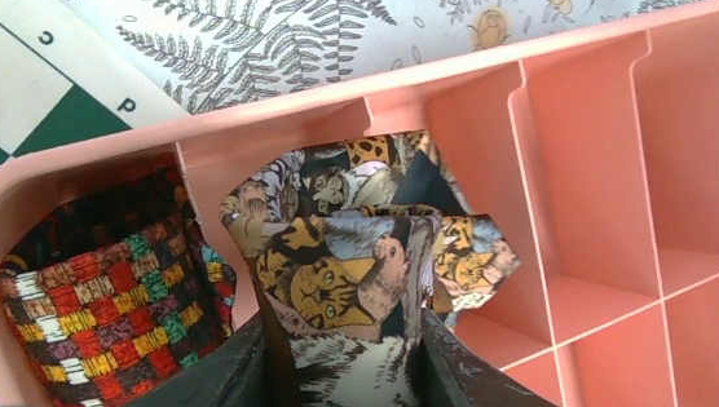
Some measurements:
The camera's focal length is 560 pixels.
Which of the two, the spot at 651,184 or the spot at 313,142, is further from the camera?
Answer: the spot at 651,184
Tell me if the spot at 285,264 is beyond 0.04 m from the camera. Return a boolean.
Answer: true
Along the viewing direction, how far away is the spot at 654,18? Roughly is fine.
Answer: approximately 0.21 m
